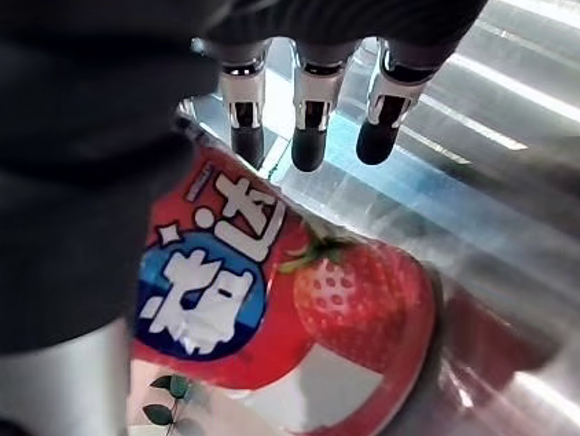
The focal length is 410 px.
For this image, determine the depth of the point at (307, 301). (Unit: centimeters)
11
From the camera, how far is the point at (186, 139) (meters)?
0.06
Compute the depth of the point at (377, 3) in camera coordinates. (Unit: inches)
3
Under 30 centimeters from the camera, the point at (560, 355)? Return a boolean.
True
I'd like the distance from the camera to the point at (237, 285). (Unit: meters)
0.10
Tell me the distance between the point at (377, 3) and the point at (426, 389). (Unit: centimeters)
18
